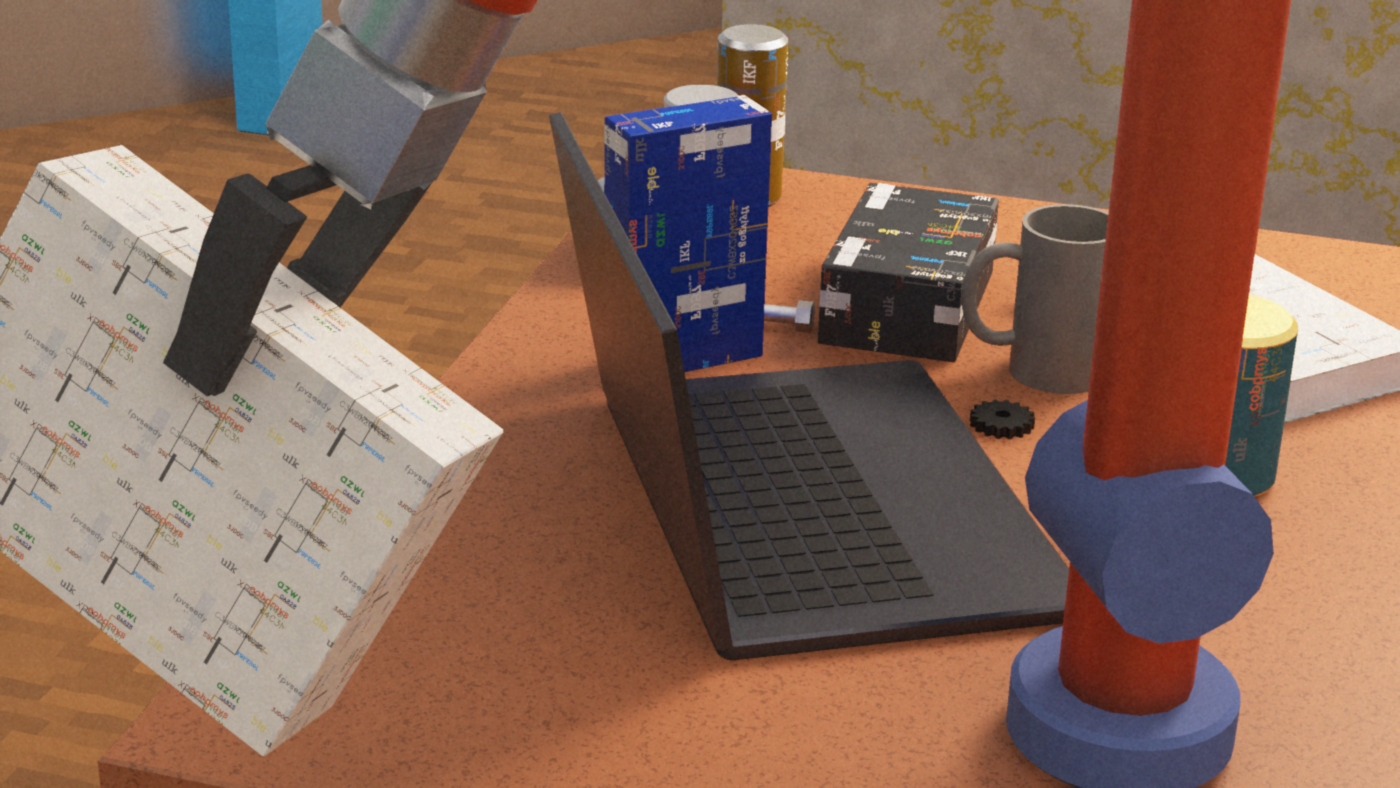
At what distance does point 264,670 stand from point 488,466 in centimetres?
47.3

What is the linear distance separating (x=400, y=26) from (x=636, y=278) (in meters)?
0.34

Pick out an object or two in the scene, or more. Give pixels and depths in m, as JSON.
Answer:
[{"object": "box", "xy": [905, 271], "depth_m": 1.580}]

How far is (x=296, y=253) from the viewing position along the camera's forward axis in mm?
3609

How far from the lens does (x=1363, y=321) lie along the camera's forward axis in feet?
5.23

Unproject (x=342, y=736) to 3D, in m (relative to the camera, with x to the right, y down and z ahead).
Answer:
(-0.180, 0.172, 1.192)

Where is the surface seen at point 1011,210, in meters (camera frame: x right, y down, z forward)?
(0.242, -0.142, 1.836)

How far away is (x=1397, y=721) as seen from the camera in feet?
4.02

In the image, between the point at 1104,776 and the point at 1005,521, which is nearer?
the point at 1104,776

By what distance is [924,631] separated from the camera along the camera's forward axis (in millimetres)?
1281

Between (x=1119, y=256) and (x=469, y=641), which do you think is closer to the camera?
(x=1119, y=256)

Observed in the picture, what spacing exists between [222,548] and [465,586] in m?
0.36

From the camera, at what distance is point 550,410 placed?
1517 millimetres

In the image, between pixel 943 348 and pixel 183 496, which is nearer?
pixel 183 496

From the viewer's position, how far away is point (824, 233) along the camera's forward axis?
1.79m

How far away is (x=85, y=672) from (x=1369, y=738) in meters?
1.71

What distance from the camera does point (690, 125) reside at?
1492 mm

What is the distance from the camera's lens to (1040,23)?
6.826ft
